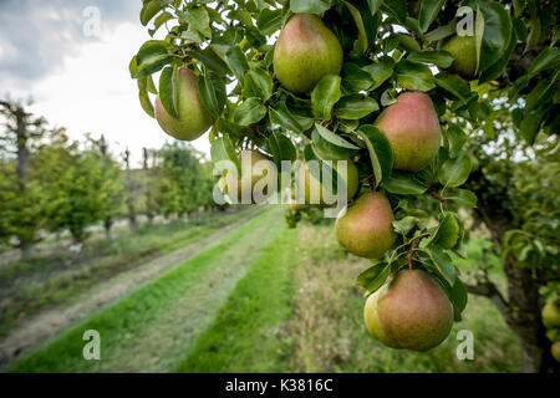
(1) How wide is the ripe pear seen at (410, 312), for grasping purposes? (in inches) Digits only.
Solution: 3
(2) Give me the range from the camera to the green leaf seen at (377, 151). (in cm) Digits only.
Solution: 30
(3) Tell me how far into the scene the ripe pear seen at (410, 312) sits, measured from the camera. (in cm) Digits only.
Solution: 31
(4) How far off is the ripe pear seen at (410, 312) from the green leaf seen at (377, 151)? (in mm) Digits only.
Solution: 149
